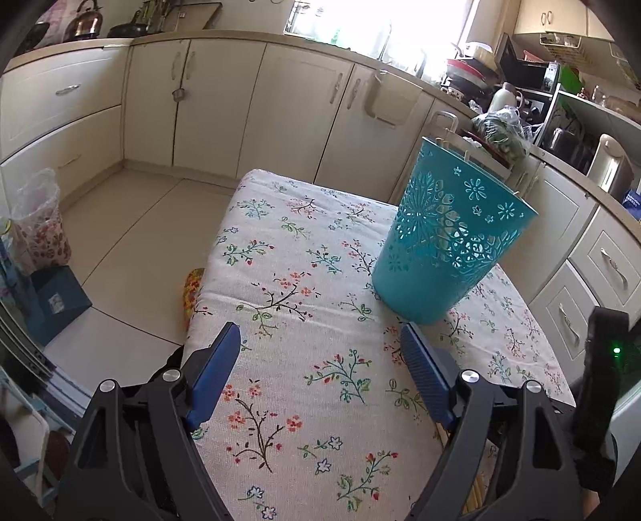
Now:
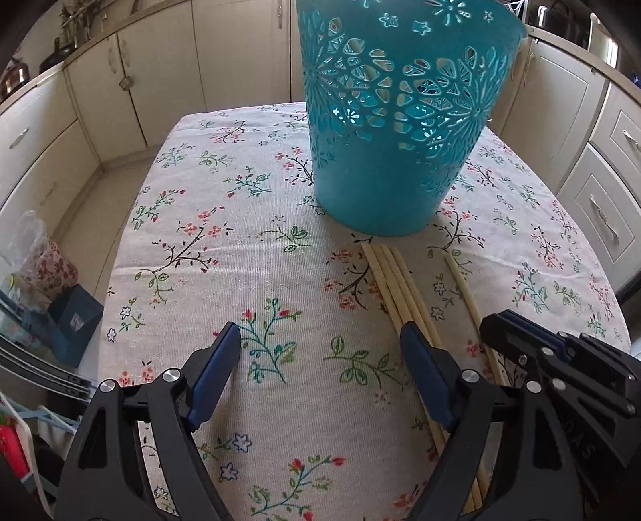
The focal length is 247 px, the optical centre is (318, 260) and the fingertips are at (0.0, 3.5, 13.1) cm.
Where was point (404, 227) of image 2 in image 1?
[430, 319]
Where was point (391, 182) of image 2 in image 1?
[436, 291]
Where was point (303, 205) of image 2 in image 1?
[366, 289]
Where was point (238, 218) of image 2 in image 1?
[323, 287]
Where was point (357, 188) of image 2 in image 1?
[414, 290]
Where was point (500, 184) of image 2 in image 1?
[487, 296]
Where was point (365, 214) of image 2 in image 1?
[411, 307]
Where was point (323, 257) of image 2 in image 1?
[381, 329]
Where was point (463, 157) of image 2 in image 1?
[477, 282]
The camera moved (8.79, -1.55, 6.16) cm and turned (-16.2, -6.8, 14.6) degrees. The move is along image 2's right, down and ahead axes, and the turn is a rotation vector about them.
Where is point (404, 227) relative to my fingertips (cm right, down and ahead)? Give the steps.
Same point in image 1: (430, 319)
Lens distortion: too large to triangulate
Depth: about 15.9 cm
Right of the camera: about 5.8 cm
Down from the camera: about -2.2 cm
From the fingertips = (right, down, depth) - fingertips = (5.8, -2.2, 15.9) - (0.0, 3.5, 13.1) = (5.8, -5.7, 2.8) cm
Between the fingers? no
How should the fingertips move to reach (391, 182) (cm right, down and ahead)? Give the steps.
Same point in image 1: (436, 291)
Lens distortion: too large to triangulate
Depth: about 12.6 cm
Right of the camera: about 4.0 cm
Down from the camera: about -4.3 cm
From the fingertips = (right, down, depth) - fingertips = (4.0, -4.3, 12.6) - (0.0, 3.5, 13.1) = (4.0, -7.8, -0.5) cm
Between the fingers? no
